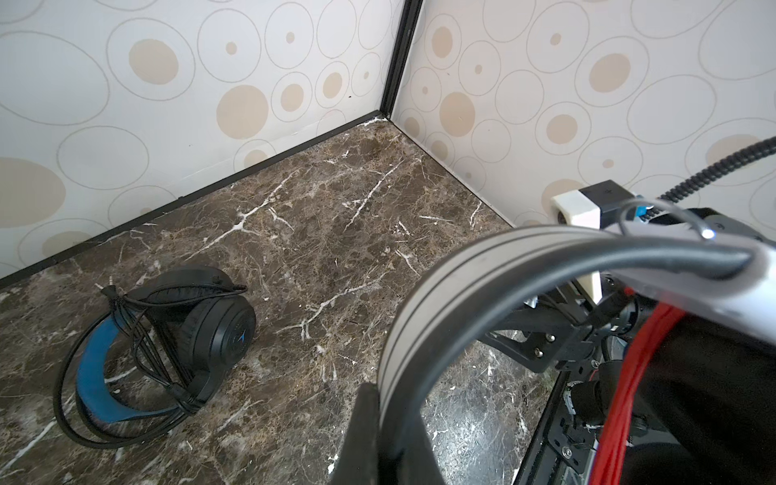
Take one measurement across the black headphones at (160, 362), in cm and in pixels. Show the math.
True size ≈ 18.5 cm
Opposite edges: (89, 325), (216, 391)
Apparent size = √((216 − 89)² + (391 − 325)²) = 143 px
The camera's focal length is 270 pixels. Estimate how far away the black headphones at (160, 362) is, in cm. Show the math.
Distance from the camera = focal length × true size ÷ apparent size = 270 × 18.5 ÷ 143 = 34.9 cm
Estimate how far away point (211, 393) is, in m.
0.357
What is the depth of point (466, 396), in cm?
45.8
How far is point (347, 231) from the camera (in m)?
0.565
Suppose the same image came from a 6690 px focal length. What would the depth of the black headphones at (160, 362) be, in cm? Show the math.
Distance from the camera = focal length × true size ÷ apparent size = 6690 × 18.5 ÷ 143 = 865.5 cm
